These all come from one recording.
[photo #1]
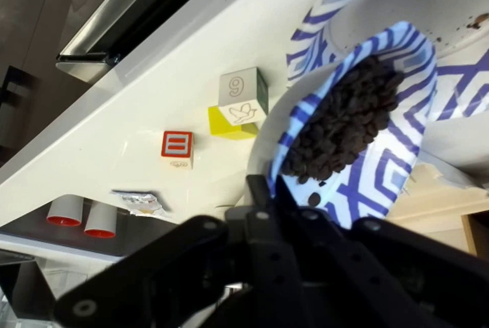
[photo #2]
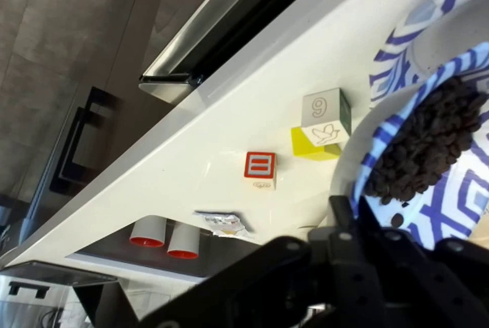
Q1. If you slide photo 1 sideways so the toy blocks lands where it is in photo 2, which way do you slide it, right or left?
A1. Right

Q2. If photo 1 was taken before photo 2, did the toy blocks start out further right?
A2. No

